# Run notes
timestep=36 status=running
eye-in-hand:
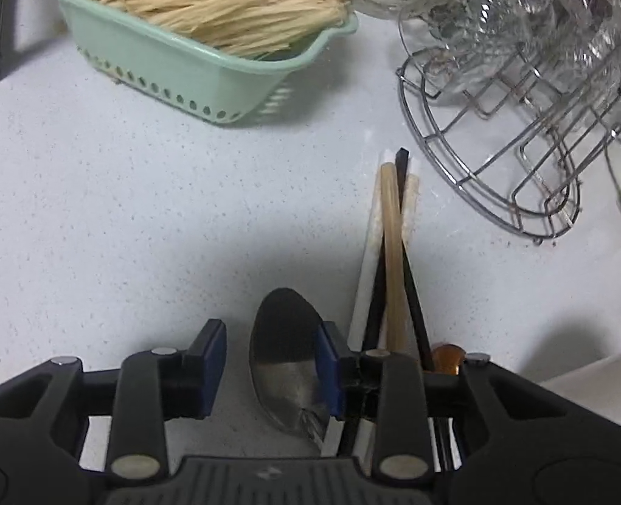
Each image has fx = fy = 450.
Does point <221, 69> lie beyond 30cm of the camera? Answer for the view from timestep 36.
No.
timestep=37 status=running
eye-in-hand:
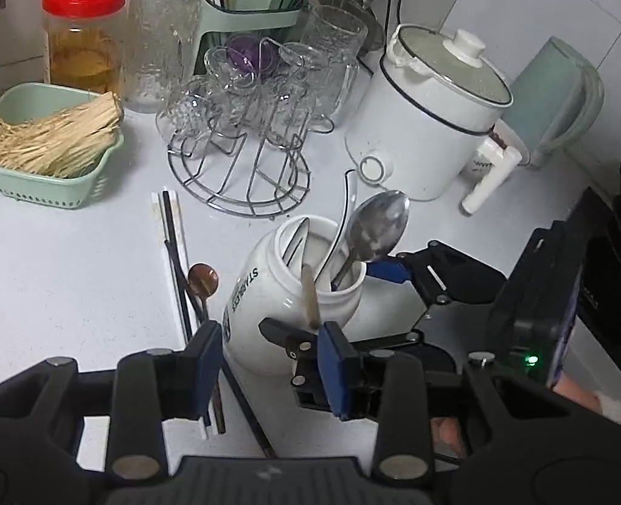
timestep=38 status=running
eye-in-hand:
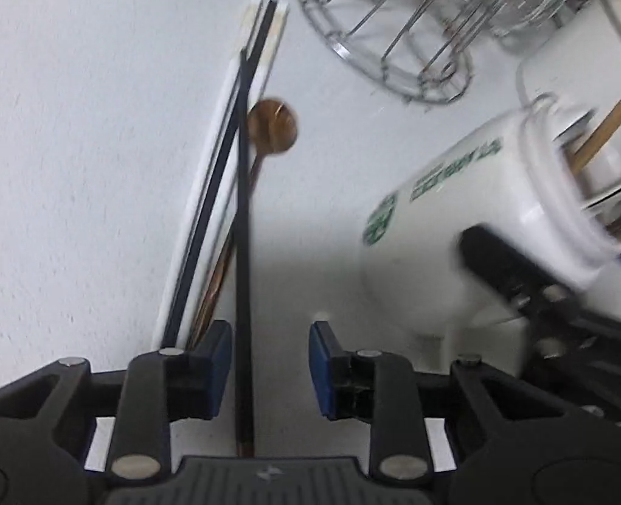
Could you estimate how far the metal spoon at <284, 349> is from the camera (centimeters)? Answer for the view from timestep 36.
16.9cm.
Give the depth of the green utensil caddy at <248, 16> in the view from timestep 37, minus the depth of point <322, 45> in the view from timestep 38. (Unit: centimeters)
19.8cm.
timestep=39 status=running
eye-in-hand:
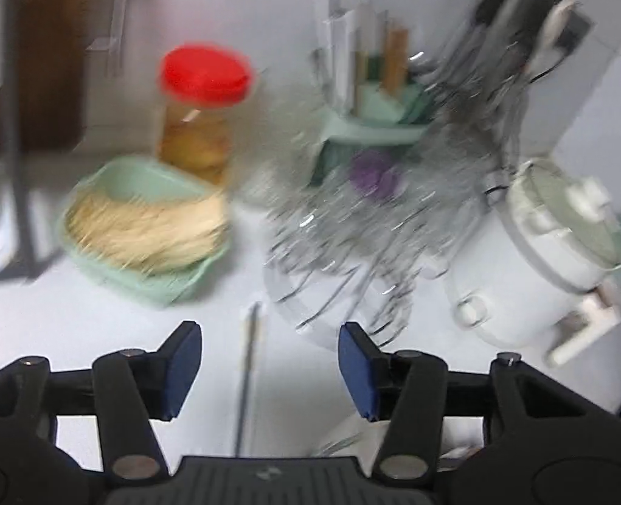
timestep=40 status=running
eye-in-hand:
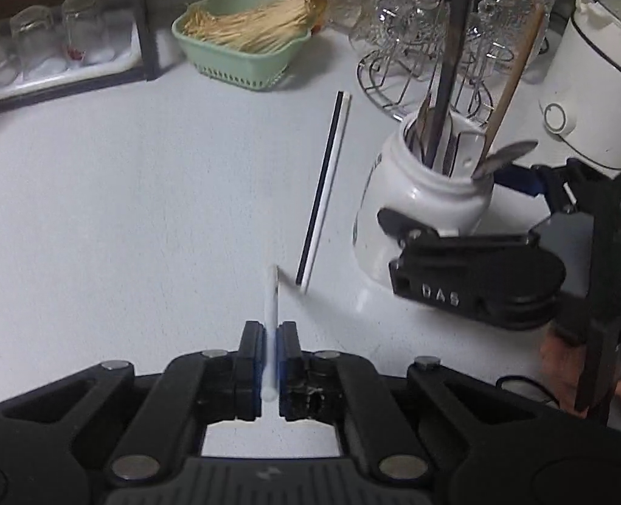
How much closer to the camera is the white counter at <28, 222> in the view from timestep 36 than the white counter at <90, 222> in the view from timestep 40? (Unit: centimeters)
20.3cm.
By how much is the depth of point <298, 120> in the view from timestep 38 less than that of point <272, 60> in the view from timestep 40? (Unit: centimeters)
17.2cm.
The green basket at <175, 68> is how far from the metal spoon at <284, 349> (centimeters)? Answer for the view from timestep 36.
12.1cm.
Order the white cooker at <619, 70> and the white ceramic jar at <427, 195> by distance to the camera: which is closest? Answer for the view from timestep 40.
The white ceramic jar.
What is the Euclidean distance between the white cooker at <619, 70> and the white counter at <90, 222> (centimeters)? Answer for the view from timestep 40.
55.2cm.
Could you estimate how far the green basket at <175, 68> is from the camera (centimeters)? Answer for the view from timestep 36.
17.2cm.
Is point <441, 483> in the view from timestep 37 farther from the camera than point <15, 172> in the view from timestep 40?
No.
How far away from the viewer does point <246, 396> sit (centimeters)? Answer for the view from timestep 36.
17.0cm.
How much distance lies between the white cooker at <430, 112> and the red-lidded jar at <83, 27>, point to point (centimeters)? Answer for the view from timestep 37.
38.8cm.
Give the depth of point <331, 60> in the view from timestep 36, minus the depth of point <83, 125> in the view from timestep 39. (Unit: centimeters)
-9.8cm.
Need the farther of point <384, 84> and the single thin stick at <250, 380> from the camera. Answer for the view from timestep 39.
Point <384, 84>.
